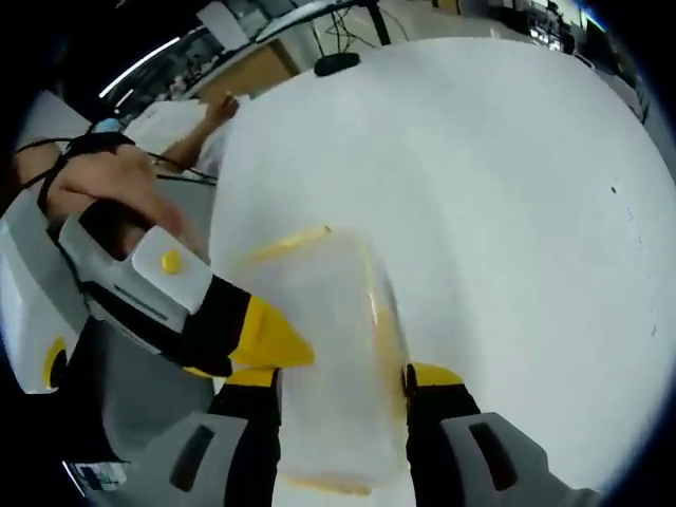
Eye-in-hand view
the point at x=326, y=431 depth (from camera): 6.8 in
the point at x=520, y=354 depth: 5.4 in
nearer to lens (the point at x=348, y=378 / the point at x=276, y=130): The point at x=348, y=378
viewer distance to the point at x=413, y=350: 6.8 in
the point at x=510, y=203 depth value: 6.8 in
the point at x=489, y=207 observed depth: 7.1 in
